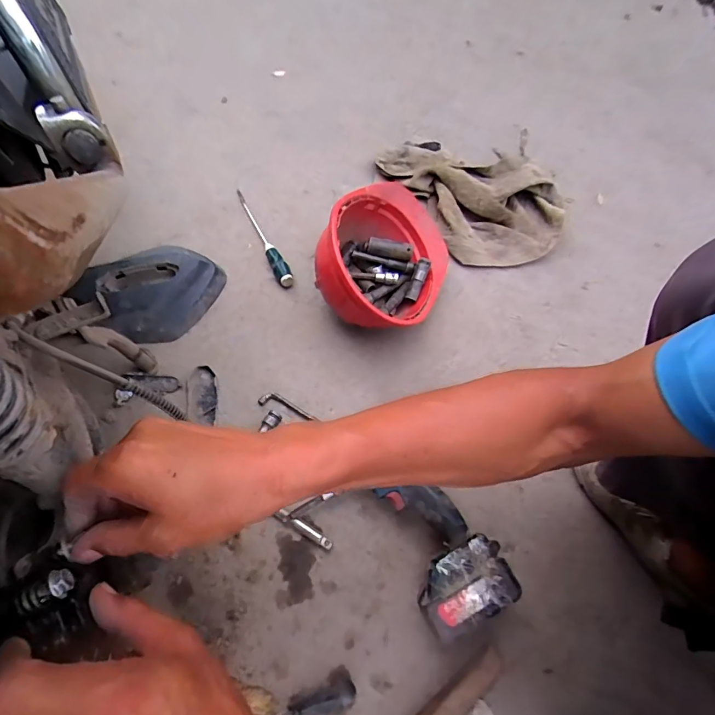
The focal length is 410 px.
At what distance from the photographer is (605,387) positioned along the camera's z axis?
295mm

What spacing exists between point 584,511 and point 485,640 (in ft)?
0.747

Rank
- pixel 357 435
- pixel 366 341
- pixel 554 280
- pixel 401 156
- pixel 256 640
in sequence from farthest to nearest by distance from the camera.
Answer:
pixel 401 156, pixel 554 280, pixel 366 341, pixel 256 640, pixel 357 435

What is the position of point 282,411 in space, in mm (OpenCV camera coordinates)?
(-118, 86, 649)

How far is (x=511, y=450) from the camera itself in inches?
12.32

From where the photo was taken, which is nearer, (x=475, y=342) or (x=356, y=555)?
(x=356, y=555)

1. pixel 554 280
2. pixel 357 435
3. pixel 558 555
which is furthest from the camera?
pixel 554 280

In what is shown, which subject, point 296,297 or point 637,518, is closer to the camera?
point 637,518

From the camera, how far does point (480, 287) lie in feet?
2.649

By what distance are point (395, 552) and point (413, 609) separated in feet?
0.228

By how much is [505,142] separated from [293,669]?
3.934 feet

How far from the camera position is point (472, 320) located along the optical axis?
0.768 metres

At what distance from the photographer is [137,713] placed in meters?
0.200

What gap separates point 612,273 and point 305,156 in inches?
27.73

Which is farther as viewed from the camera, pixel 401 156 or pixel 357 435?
pixel 401 156

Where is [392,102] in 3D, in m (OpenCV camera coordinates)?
(0.093, -0.673, 1.089)

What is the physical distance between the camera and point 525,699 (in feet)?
1.607

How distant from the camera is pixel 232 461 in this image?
0.258 m

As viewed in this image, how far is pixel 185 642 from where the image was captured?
0.246 meters

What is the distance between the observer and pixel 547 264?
0.831m

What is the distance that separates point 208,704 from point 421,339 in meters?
0.587

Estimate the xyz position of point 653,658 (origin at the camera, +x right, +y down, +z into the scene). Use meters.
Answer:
(0.375, 0.381, 0.522)

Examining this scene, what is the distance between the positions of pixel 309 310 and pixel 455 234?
1.093 feet
